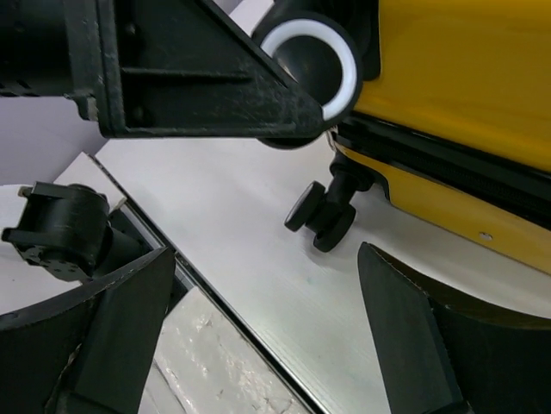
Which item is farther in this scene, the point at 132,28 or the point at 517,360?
the point at 132,28

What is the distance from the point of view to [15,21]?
139 millimetres

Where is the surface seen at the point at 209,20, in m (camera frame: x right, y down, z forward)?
(-0.026, -0.074, 0.132)

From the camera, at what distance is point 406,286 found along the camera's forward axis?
0.316ft

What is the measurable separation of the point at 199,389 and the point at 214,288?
0.336 ft

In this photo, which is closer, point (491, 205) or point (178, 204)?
point (491, 205)

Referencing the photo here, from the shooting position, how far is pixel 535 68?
0.133 meters

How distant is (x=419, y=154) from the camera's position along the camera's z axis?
0.208m

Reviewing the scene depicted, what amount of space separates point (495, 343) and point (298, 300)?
293mm

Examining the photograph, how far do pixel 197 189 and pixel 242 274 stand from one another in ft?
0.493

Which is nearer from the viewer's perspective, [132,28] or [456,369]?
[456,369]

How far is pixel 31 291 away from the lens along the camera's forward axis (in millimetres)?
502

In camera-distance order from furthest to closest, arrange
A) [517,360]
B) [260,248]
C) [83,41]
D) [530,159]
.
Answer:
[260,248], [530,159], [83,41], [517,360]

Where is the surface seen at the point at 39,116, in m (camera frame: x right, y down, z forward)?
(-0.386, -0.150, 0.546)

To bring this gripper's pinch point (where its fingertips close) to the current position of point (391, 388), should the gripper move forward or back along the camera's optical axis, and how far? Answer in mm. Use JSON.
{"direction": "back", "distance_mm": 40}

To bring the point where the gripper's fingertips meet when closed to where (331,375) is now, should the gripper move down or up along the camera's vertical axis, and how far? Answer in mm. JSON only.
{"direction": "down", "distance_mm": 127}

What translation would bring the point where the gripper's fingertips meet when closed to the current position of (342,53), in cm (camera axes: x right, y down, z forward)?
(3.4, -8.9, 0.3)

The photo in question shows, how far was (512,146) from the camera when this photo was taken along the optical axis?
0.166m

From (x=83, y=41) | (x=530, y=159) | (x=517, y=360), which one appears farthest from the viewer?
(x=530, y=159)

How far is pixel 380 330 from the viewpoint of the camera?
0.120m

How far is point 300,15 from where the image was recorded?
15.1cm

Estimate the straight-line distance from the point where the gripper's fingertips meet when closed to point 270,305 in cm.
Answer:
21.6

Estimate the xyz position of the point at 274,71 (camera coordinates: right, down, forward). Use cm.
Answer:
(-0.1, -5.6, 13.7)

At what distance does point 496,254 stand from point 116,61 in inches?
12.36

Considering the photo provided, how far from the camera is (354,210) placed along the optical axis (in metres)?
0.323

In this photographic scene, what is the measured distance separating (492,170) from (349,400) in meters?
0.216

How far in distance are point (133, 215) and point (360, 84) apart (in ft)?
1.377
